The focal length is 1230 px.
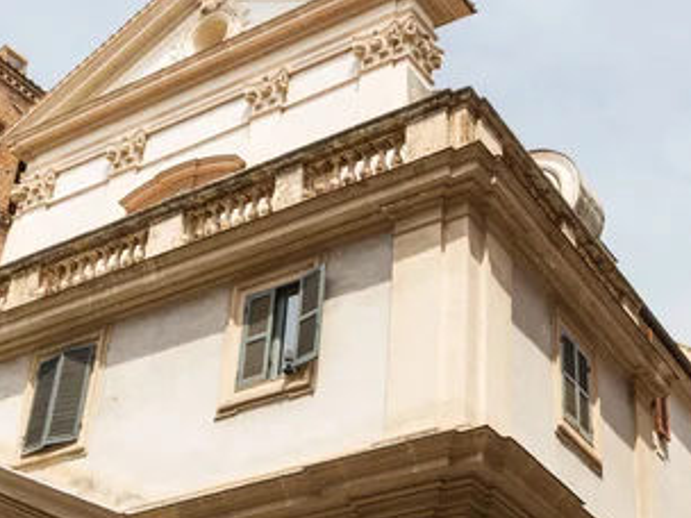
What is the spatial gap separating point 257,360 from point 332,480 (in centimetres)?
223

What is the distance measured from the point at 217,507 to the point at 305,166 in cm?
411

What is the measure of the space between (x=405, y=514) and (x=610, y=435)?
171 inches

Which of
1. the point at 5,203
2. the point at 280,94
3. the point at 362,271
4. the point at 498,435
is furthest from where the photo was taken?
the point at 5,203

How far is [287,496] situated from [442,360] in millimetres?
2003

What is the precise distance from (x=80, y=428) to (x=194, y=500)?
2656 millimetres

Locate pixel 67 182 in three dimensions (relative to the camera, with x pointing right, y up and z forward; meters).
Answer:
(-4.78, 1.30, 21.71)

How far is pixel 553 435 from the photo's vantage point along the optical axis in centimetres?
1316

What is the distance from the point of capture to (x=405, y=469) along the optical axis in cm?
1125

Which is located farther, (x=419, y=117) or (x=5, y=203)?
(x=5, y=203)

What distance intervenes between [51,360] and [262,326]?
3331mm

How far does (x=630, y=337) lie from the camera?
601 inches

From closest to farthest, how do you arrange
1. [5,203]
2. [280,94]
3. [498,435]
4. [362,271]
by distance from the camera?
[498,435] → [362,271] → [280,94] → [5,203]

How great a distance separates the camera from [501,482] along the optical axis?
11.2m

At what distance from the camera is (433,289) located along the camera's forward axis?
1238 centimetres

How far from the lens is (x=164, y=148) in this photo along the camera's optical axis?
20.6m

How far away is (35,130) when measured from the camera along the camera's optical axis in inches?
886

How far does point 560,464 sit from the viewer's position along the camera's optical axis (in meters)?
13.1

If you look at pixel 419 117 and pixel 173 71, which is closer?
pixel 419 117

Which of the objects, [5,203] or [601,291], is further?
[5,203]

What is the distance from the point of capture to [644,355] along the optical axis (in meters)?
15.6

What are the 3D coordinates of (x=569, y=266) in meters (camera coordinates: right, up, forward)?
(2.56, -0.09, 14.03)

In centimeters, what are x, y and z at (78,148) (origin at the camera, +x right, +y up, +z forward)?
(-463, 190, 2195)
